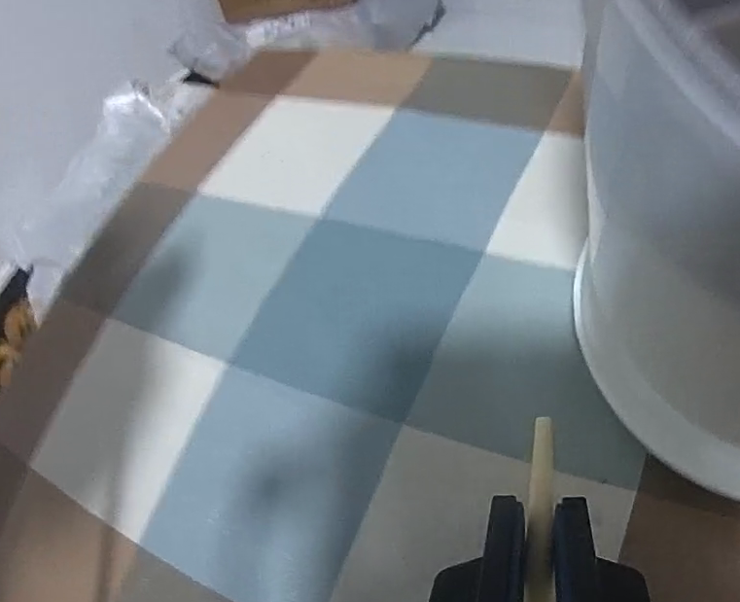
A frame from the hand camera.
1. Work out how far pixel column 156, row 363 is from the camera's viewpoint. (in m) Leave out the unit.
0.193
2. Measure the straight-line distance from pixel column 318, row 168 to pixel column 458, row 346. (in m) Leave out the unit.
0.099
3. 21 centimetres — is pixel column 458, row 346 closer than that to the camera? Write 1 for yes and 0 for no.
1
